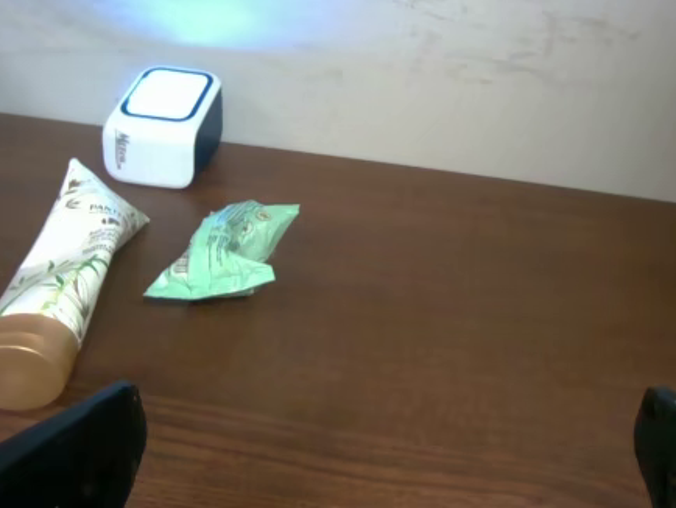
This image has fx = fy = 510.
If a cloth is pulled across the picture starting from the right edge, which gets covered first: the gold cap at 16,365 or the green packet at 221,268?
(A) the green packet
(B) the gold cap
(A) the green packet
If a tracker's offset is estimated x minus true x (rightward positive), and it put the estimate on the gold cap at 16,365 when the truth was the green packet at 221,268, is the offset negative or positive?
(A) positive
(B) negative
(B) negative
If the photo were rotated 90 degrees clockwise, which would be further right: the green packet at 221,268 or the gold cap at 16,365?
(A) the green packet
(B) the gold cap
(A) the green packet
